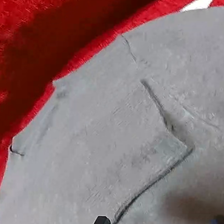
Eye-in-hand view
Between the spot at pixel x=93, y=138 and the garment at pixel x=201, y=143, the one that comes first in depth is the garment at pixel x=201, y=143.
In terms of distance to the camera, between the spot at pixel x=210, y=6 and the spot at pixel x=0, y=43 the larger belongs to the spot at pixel x=0, y=43.
The spot at pixel x=6, y=150 has a depth from the camera of 13.6 inches.
Measured from the camera, the spot at pixel x=143, y=123 is 7.2 inches away.
The camera's distance to the spot at pixel x=147, y=104 comes out to 7.3 inches.
The direct distance between the spot at pixel x=210, y=6 and the garment at pixel x=201, y=143 works out to 5.6 inches.
The z-distance from the camera to the spot at pixel x=62, y=24 is 9.2 inches.
The spot at pixel x=62, y=24 and the spot at pixel x=93, y=138 are 5.2 inches apart.
